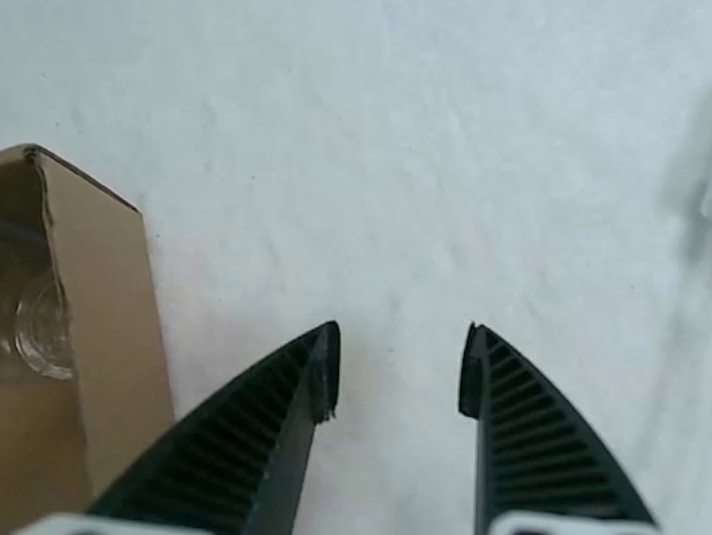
**distance the spot at (382, 197) and the spot at (400, 296)
Report lengths in meters.**
The vector from the spot at (382, 197) to the spot at (400, 296) has a length of 0.034 meters.

**Please tell me the depth of the spot at (260, 180) as seen from the camera. Report lengths in meters.**
The camera is separated from the spot at (260, 180) by 0.205 meters.

**How far do you reckon the spot at (441, 161) is from the spot at (42, 409), in meters?**
The direct distance between the spot at (441, 161) and the spot at (42, 409) works out to 0.151 meters.

**What is the depth value of the spot at (382, 197), in meters?**
The distance from the camera to the spot at (382, 197) comes out to 0.196 meters.

